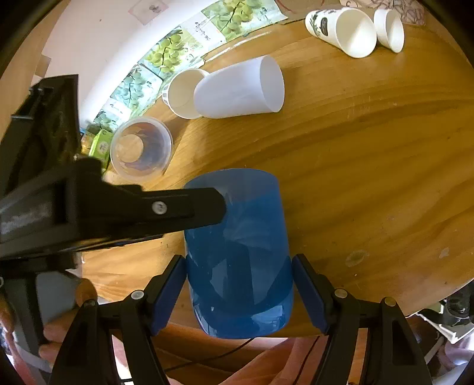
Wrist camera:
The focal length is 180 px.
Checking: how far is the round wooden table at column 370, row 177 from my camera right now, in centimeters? 11.3 centimeters
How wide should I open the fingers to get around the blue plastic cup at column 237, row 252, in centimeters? 6.1 centimeters
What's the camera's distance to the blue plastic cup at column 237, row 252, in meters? 0.093 meters
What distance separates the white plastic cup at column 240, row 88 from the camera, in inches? 5.5 inches
